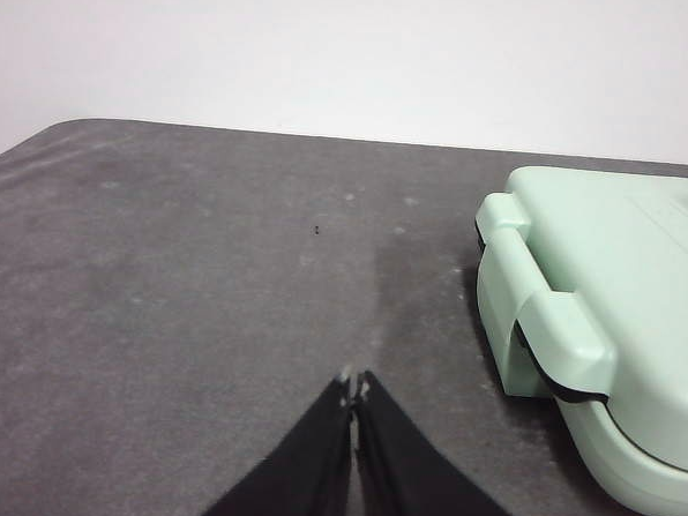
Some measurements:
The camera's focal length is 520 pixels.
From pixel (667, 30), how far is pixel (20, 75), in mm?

796 mm

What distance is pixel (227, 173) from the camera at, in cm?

I'd say 56.7 cm.

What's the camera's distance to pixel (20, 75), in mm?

It's 660 mm away.

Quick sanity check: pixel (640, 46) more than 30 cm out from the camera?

Yes.

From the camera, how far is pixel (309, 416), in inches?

Maybe 3.8 in.

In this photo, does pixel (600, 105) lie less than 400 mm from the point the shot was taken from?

No.

